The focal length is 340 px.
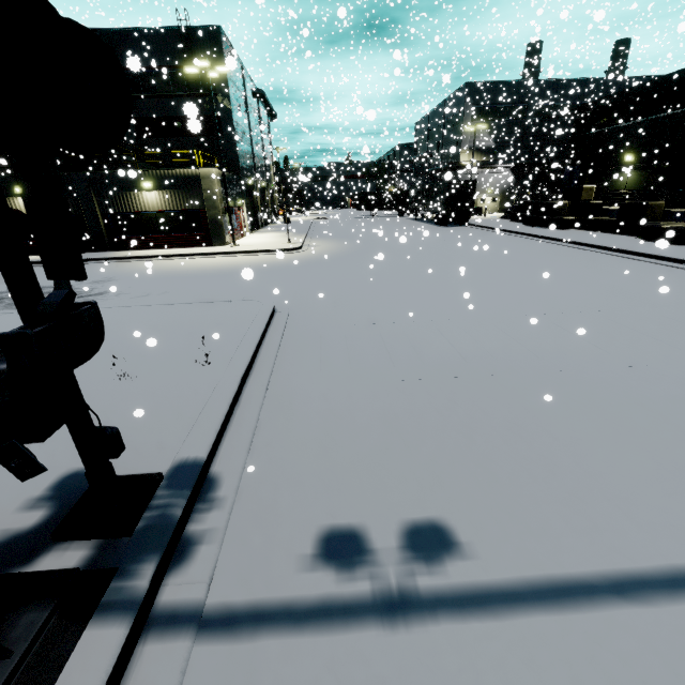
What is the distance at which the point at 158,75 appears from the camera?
2672 centimetres

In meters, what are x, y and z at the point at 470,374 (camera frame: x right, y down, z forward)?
(2.28, 0.56, 6.12)

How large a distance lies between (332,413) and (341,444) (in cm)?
72

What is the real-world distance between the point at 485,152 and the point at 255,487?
171 feet

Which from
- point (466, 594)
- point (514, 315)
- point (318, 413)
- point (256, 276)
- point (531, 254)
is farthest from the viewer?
point (531, 254)

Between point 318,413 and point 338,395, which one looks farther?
point 338,395

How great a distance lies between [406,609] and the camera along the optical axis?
2.67 metres

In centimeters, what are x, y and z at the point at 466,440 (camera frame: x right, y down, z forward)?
(162, 128, 449)

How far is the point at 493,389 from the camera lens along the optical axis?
5.63m

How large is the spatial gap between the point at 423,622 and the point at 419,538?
2.29 ft

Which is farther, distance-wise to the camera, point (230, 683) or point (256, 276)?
point (256, 276)

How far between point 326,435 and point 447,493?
172cm

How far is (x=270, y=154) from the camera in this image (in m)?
48.9

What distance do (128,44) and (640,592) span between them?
38343mm

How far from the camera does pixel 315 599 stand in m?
2.78

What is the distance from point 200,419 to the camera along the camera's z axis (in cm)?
465

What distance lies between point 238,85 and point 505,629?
39986mm

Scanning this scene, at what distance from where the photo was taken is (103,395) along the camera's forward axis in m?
5.43

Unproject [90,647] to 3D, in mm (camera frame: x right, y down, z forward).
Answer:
(-1682, 2032, 2285)

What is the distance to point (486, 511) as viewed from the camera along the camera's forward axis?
3.49 metres

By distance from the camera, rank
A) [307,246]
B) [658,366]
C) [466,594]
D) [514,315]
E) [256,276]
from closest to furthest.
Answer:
[466,594], [658,366], [514,315], [256,276], [307,246]

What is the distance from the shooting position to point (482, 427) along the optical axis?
185 inches

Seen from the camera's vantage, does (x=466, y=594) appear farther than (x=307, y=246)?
No
